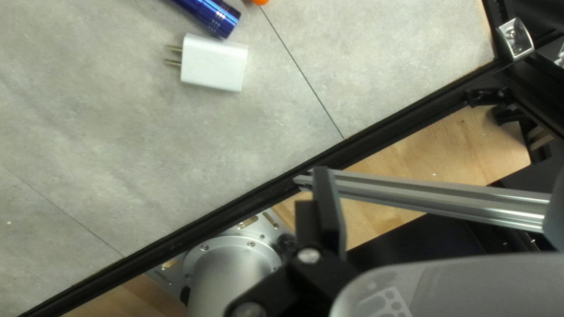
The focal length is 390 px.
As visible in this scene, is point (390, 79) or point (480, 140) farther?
point (480, 140)

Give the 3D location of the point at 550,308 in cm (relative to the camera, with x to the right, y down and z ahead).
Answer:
(4.9, 2.7, 6.8)

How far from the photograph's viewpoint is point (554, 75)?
31.2cm

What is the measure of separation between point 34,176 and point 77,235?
86 millimetres

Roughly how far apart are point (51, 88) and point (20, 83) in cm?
2.6

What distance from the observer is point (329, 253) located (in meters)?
0.105

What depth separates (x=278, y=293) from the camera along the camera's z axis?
0.100 meters

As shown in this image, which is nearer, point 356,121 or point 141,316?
point 356,121

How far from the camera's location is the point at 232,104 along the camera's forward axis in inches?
14.92

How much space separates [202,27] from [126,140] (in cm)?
13.8

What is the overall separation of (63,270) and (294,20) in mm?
407

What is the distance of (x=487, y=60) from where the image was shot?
362mm

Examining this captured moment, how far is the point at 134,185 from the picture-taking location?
0.426 m

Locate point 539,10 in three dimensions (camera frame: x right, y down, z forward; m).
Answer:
(0.229, -0.132, 0.344)

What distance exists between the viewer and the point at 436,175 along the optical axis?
1.425 ft

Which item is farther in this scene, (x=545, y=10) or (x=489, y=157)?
(x=489, y=157)

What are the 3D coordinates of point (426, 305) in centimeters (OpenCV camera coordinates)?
(2.7, 2.7, 7.1)

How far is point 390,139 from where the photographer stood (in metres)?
0.384

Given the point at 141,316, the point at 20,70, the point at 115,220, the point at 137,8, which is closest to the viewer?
the point at 137,8

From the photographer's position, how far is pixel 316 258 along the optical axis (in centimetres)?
10.4

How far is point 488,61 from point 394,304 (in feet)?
1.175

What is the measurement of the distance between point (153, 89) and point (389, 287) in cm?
33.7

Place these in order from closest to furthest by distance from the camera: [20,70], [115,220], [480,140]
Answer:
[20,70] < [480,140] < [115,220]
